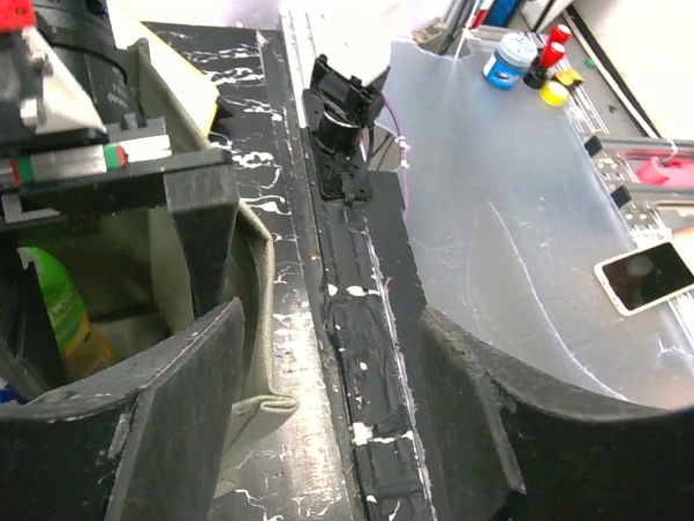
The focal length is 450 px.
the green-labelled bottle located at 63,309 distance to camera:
11.3 inches.
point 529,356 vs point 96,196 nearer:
Point 96,196.
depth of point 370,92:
20.5 inches.
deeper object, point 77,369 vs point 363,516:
Point 363,516.
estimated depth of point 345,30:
18.4 inches.
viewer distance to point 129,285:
16.2 inches.
